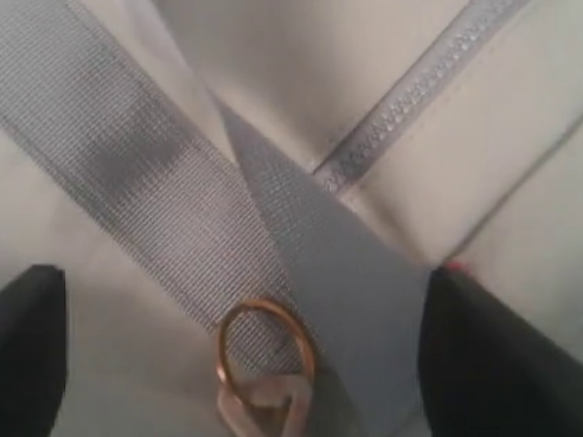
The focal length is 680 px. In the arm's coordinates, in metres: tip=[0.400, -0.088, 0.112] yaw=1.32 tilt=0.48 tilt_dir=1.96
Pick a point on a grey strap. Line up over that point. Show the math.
Grey strap: at (105, 152)
Where the gripper would land: (153, 231)
Offset right in the picture: about -0.012 m
Offset up in the picture: about 0.021 m
Picture right, in the arm's axes = (cos(yaw), sin(yaw)) = (cos(1.32), sin(1.32)) = (0.248, 0.969)
Picture up, in the arm's axes = (-sin(yaw), cos(yaw)) = (-0.969, 0.248)
Move = offset right * picture right + offset up * picture up = -0.012 * (0.248, 0.969) + 0.021 * (-0.969, 0.248) = (-0.023, -0.006) m
Target = tip + move = (0.400, -0.088) + (-0.023, -0.006) = (0.377, -0.094) m
Length of the move = sqrt((-0.023)^2 + (-0.006)^2) = 0.024 m
Lined up to begin with (within 0.02 m)? 0.024 >= 0.02, so no
